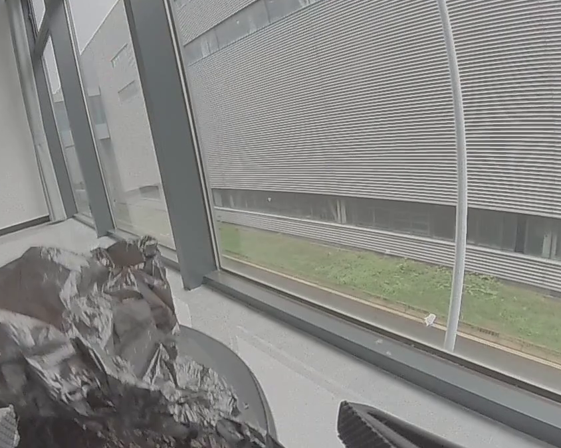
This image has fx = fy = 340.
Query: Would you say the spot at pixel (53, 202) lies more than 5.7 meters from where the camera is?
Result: No
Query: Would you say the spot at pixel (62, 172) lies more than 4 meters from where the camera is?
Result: No
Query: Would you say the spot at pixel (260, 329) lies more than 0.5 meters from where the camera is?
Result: Yes
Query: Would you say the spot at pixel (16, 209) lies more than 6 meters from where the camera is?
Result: No
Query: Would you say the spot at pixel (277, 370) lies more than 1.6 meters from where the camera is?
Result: No
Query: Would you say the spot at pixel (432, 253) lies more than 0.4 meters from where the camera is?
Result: Yes
